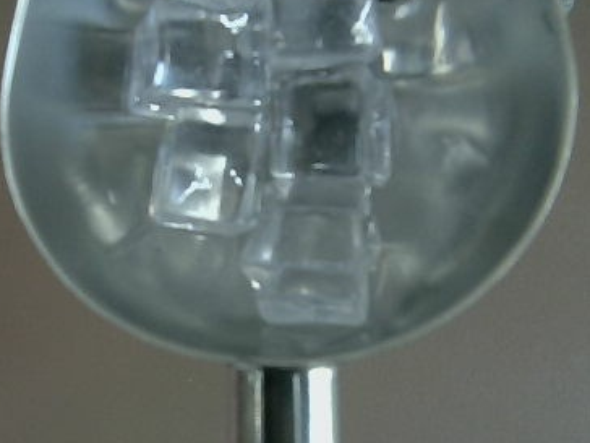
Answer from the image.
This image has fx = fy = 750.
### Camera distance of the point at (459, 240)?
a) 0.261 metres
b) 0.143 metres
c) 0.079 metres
b

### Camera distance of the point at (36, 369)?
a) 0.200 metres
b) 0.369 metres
b

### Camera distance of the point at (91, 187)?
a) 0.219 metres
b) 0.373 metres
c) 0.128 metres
c

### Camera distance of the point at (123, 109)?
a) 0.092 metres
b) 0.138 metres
b

